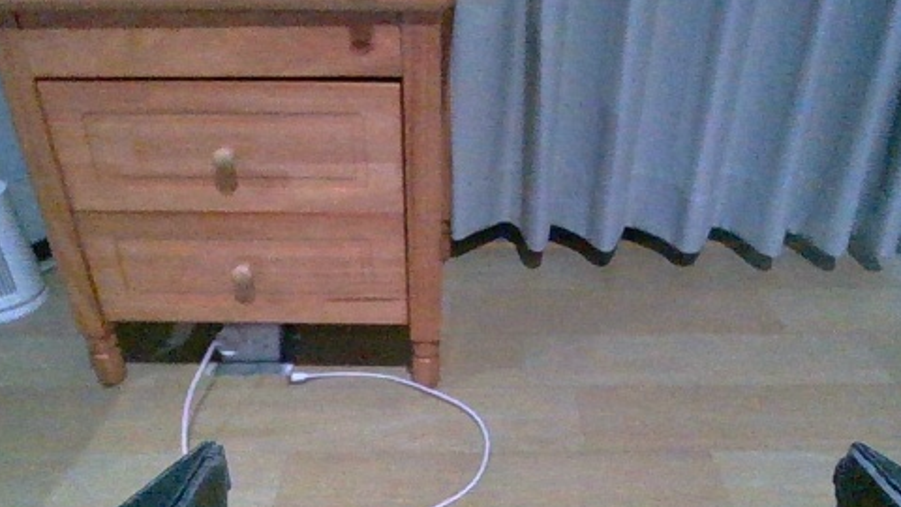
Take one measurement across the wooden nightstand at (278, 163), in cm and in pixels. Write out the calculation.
Real size ~ 46.5 cm
Edges: (29, 163), (449, 163)
Apparent size = 449 - 29 = 420 px
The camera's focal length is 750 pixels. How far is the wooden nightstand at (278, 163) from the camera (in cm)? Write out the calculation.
Distance = focal length * real size / apparent size = 750 * 46.5 / 420 = 83.0 cm
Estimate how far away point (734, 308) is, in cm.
116.4
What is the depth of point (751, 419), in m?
0.951
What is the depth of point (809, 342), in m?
1.091
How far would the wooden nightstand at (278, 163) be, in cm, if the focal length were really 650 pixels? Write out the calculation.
Distance = focal length * real size / apparent size = 650 * 46.5 / 420 = 72.0 cm
